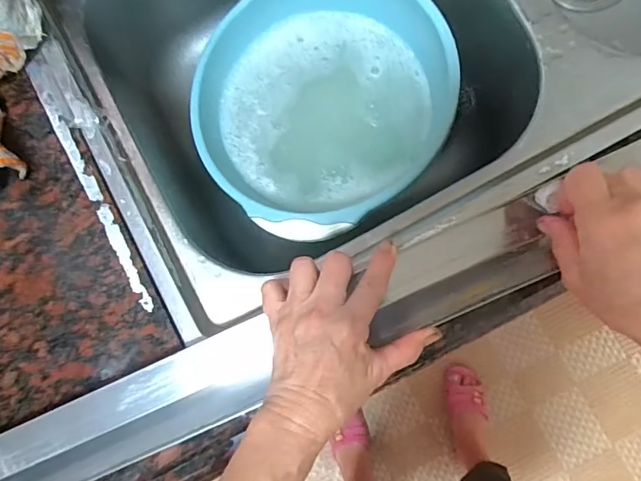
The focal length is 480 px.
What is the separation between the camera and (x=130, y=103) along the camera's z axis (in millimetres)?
477

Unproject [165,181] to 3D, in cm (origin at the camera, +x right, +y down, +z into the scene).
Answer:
(-14.4, -5.3, 44.8)

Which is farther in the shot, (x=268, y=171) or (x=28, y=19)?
(x=268, y=171)

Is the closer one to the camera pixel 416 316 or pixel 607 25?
pixel 416 316

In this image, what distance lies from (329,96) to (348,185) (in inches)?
4.20

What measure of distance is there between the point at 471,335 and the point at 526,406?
886 millimetres

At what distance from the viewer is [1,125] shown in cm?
43.8

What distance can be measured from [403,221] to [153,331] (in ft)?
0.74

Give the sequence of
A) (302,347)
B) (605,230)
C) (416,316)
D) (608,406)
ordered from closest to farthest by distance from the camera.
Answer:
1. (605,230)
2. (302,347)
3. (416,316)
4. (608,406)

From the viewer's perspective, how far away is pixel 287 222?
46.9 centimetres

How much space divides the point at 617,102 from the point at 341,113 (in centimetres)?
26.8

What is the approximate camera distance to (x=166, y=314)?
0.40 m

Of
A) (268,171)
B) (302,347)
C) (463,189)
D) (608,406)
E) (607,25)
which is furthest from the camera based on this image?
(608,406)

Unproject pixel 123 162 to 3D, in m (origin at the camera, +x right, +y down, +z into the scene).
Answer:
(-0.172, -0.067, 0.423)

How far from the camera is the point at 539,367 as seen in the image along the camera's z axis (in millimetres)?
1124

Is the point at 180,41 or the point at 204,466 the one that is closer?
the point at 204,466

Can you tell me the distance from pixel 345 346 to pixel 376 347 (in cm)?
3.5

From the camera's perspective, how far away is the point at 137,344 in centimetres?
39.3

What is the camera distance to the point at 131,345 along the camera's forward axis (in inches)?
15.49

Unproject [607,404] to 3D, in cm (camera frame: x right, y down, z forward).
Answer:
(66.8, 38.5, 111.5)

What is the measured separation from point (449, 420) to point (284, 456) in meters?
0.93

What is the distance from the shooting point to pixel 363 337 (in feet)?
1.04

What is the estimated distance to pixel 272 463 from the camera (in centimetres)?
28.7
